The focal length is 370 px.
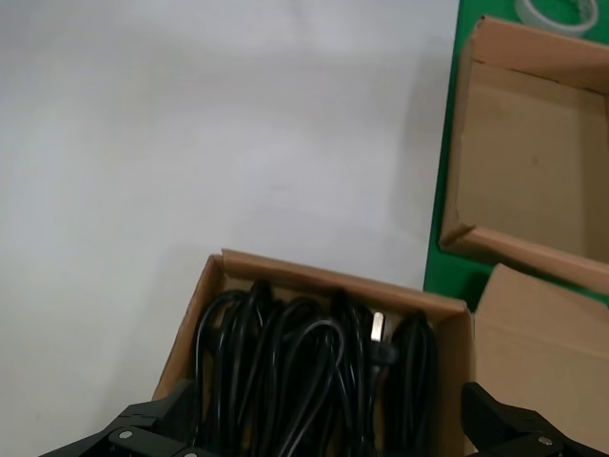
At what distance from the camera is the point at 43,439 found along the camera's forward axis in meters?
0.257

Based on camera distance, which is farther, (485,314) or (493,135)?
(493,135)

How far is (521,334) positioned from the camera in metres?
0.272

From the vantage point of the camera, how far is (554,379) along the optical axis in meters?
0.270

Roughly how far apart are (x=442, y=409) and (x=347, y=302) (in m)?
0.100

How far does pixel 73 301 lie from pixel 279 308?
0.164 meters

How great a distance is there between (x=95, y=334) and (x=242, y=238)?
0.441 ft

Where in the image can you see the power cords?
[313,380]

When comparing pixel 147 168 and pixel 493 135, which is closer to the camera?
pixel 147 168

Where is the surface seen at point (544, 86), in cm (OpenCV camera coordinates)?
(26.6, -16.2, 41.1)

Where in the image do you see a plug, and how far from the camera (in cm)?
(380, 329), 28.4 cm

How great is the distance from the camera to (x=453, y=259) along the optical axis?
33.1 centimetres

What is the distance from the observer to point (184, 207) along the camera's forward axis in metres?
0.325

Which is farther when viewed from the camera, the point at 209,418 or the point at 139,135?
the point at 139,135

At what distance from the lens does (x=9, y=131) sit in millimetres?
335

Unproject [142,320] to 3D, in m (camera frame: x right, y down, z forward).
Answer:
(-0.128, 0.070, 0.290)

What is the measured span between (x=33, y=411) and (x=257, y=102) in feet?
1.029

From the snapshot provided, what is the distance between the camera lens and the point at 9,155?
32.7 centimetres

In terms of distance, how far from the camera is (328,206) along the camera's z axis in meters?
0.338
